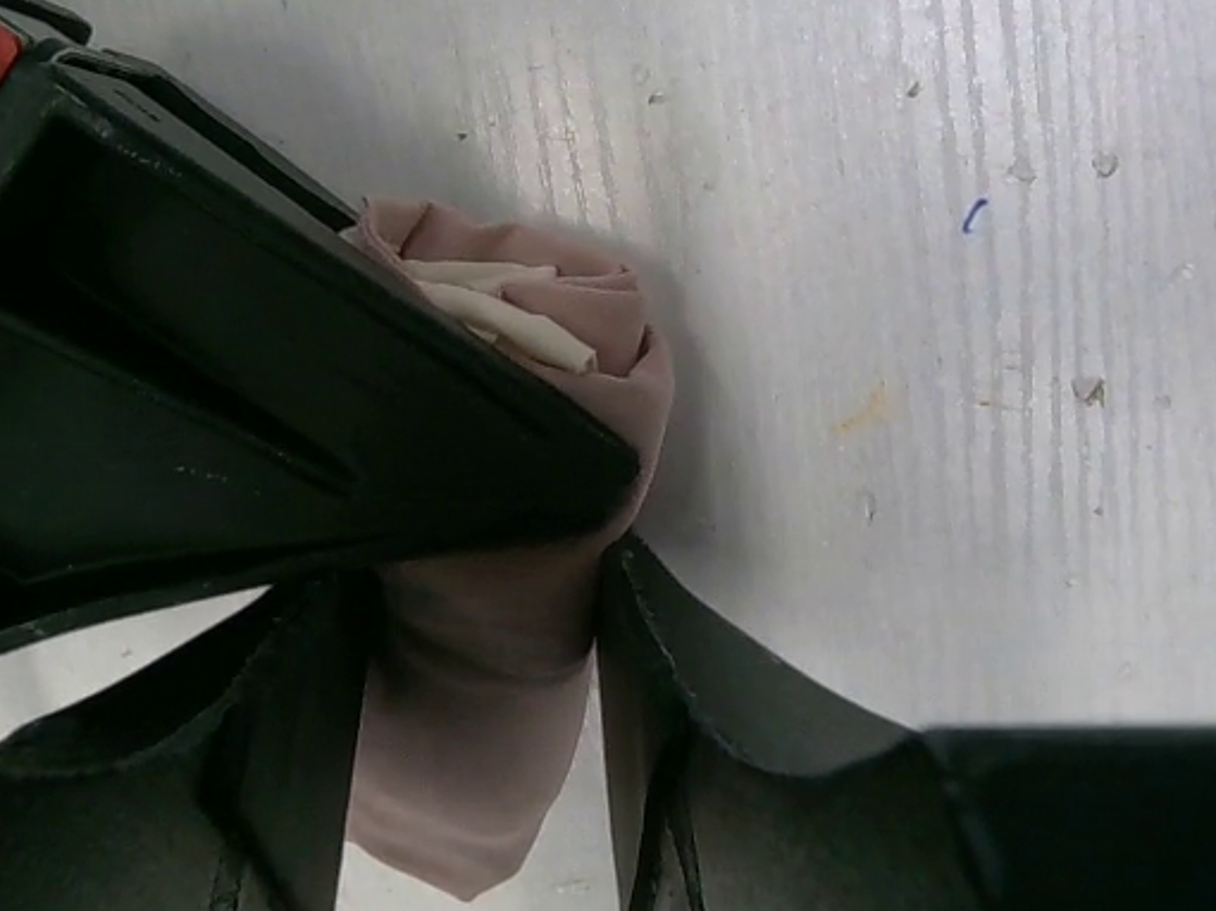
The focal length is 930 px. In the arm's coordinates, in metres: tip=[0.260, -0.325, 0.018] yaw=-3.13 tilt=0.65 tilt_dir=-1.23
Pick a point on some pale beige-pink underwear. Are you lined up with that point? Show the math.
Pale beige-pink underwear: at (489, 680)
Going straight down, the gripper lands at: (488, 530)
Gap right in the image ≈ 0.007 m
Gap up in the image ≈ -0.012 m
Image right, in the arm's axes = (cos(yaw), sin(yaw)) = (cos(-3.13), sin(-3.13)) = (-1.000, -0.012)
Image up, in the arm's axes = (-sin(yaw), cos(yaw)) = (0.012, -1.000)
Move = gap right · image right + gap up · image up = 0.007 · (-1.000, -0.012) + (-0.012) · (0.012, -1.000) = (-0.007, 0.012) m
Goal = tip + move = (0.260, -0.325) + (-0.007, 0.012) = (0.253, -0.313) m
Distance to move = √((-0.007)² + 0.012²) = 0.014 m
Lined up (within 0.02 m)? 0.014 < 0.02, so yes
